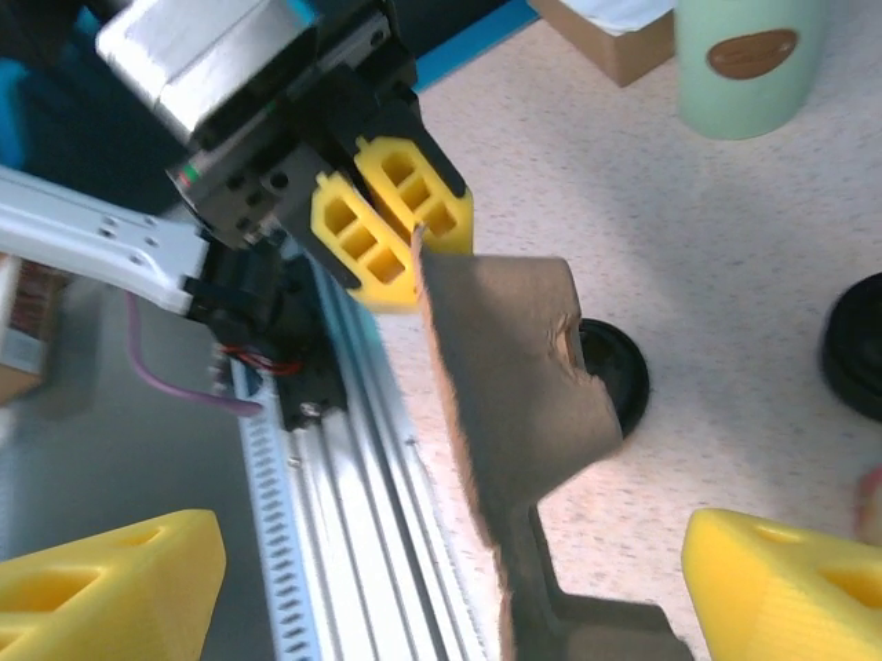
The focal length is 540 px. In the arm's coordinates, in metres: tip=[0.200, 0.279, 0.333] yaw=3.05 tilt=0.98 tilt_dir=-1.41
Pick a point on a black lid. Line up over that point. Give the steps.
Black lid: at (852, 336)
Spot straight below the gripper: (510, 555)
Offset right in the image ≈ 0.162 m
Offset up in the image ≈ 0.138 m
Image right, in the arm's axes = (cos(yaw), sin(yaw)) = (cos(3.05), sin(3.05)) = (-0.996, 0.091)
Image up, in the arm's axes = (-sin(yaw), cos(yaw)) = (-0.091, -0.996)
Move = offset right · image right + offset up · image up = 0.162 · (-0.996, 0.091) + 0.138 · (-0.091, -0.996) = (-0.174, -0.123) m
New position = tip + move = (0.200, 0.279) + (-0.174, -0.123) = (0.026, 0.156) m
Distance to move = √((-0.174)² + (-0.123)²) = 0.213 m
Lined up before moving (within 0.02 m)? 0.213 ≥ 0.02, so no
